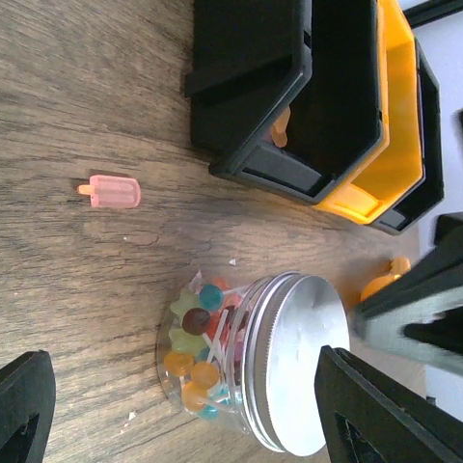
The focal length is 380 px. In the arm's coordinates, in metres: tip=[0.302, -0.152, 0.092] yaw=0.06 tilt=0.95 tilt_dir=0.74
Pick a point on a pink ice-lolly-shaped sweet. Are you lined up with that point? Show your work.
Pink ice-lolly-shaped sweet: pixel (109, 192)
Spot straight below the gripper: (31, 336)
Error right in the picture: about 0.034 m
Error up in the picture: about 0.064 m
Picture right, in the arm's axes = (cos(yaw), sin(yaw)) = (cos(0.06), sin(0.06)) = (0.998, 0.060)
Picture up, in the arm's axes = (-sin(yaw), cos(yaw)) = (-0.060, 0.998)
Move = error right * picture right + error up * picture up = 0.034 * (0.998, 0.060) + 0.064 * (-0.060, 0.998) = (0.030, 0.066) m
Target = tip + move = (0.302, -0.152) + (0.030, 0.066) = (0.332, -0.086) m
Length of the move = sqrt(0.030^2 + 0.066^2) = 0.072 m
Lined up (within 0.02 m)? 0.072 >= 0.02, so no
